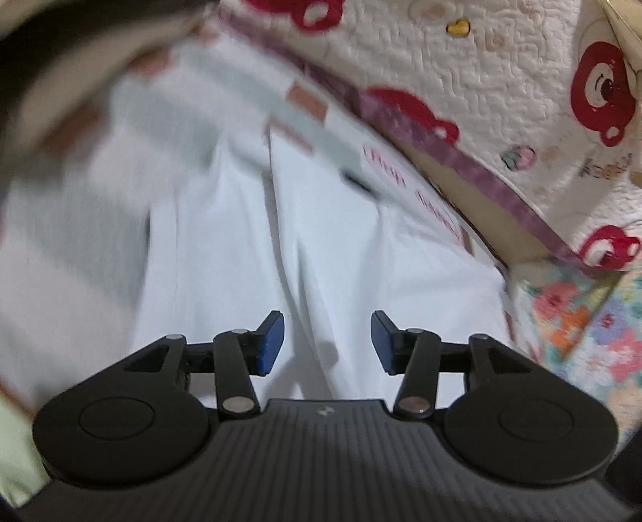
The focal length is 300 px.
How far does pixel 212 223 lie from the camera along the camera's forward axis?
0.772ft

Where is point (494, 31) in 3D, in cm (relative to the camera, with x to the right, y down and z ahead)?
(28.0, -35.8, 32.8)

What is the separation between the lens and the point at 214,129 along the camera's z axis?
289 millimetres

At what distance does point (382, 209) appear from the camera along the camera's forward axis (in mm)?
400

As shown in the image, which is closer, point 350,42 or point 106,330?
point 106,330

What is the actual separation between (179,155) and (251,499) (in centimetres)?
27.7

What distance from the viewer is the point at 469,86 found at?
1.360ft

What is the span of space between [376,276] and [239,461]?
29.3 centimetres

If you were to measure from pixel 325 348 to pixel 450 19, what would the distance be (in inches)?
19.53

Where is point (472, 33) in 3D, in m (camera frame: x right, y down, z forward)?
(0.241, -0.352, 0.342)

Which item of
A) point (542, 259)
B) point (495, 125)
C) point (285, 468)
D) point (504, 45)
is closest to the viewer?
point (285, 468)

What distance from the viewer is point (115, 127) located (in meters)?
0.21

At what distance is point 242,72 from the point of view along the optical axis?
36.8 centimetres

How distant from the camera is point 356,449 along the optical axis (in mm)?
47

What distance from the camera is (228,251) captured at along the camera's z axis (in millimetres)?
230

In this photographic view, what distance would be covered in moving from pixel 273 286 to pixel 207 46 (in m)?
0.37

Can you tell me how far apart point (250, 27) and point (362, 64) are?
19.7 cm

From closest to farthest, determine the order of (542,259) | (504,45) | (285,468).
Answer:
(285,468) → (504,45) → (542,259)

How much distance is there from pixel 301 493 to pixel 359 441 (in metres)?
0.02

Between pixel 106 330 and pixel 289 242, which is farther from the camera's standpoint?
pixel 289 242

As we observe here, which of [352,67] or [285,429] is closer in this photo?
[285,429]

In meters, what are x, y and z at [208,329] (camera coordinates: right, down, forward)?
(-0.079, 0.053, 0.195)

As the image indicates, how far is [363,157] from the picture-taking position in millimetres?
441
